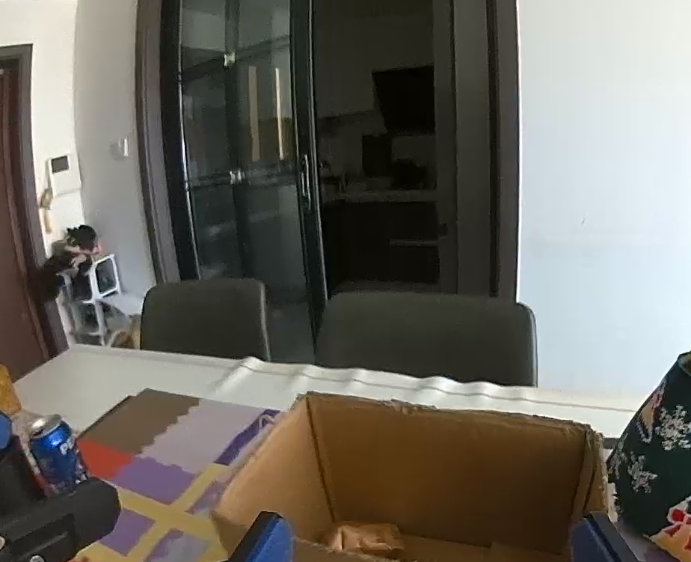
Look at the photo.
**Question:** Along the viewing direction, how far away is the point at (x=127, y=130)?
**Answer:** ~1.91 m

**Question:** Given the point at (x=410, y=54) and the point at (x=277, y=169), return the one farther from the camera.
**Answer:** the point at (x=410, y=54)

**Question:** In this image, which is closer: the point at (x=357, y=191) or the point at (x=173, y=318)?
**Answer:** the point at (x=173, y=318)

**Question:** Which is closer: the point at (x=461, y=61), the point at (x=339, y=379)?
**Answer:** the point at (x=339, y=379)

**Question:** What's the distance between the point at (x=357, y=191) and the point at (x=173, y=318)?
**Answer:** ~2.23 m

